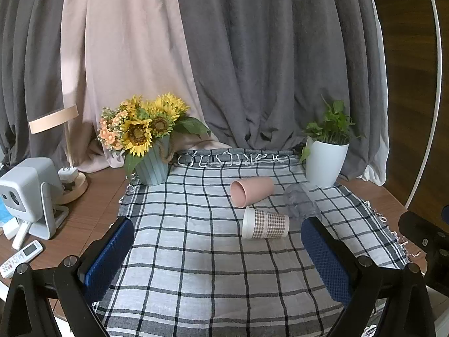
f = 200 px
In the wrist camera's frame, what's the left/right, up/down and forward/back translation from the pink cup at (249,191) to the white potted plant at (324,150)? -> 9.2 inches to the right; 4.1 inches up; 1.4 inches forward
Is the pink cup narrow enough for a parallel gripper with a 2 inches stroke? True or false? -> false
